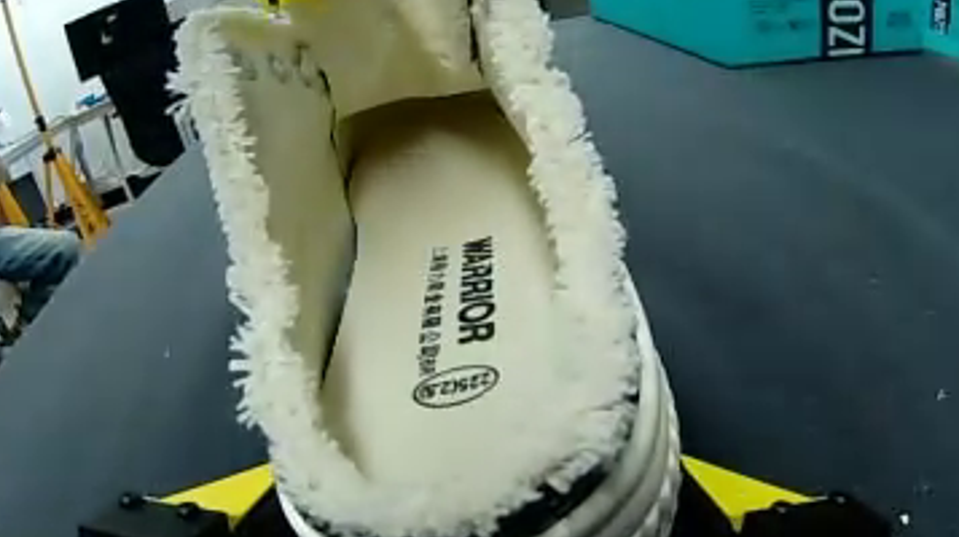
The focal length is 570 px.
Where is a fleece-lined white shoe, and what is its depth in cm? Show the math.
Pixel: (455, 385)
Edge pixels: (239, 310), (614, 205)
Size in the image = √((614 − 239)² + (310 − 205)²) = 389 px
Actual size ≈ 6.1 cm
Distance from the camera = focal length × actual size / size in the image = 570 × 6.1 / 389 = 8.9 cm
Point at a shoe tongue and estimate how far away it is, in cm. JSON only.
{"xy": [390, 30], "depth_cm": 14.6}
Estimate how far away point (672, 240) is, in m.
0.19
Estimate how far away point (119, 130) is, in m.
3.09
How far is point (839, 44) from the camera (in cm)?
35.8
